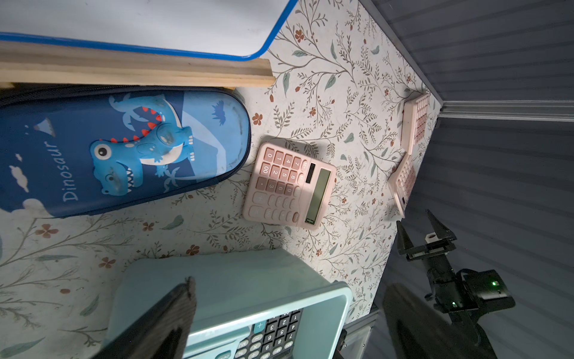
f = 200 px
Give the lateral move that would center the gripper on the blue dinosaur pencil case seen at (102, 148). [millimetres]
163 left
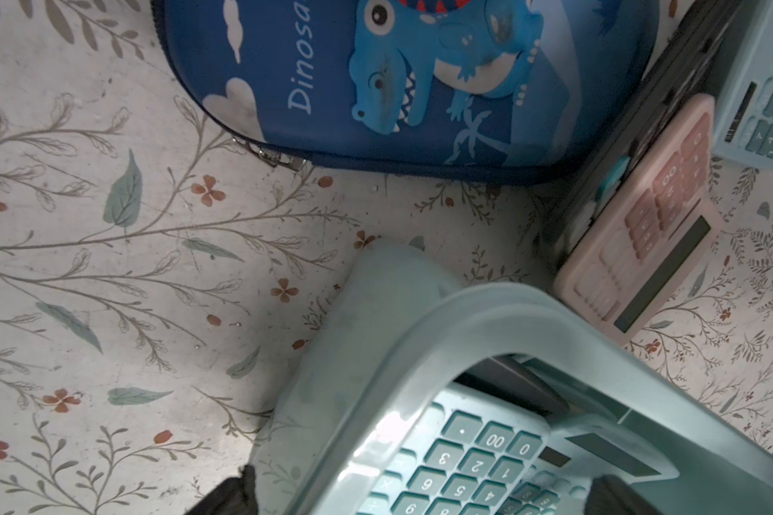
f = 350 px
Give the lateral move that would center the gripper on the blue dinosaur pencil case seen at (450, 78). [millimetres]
15 right
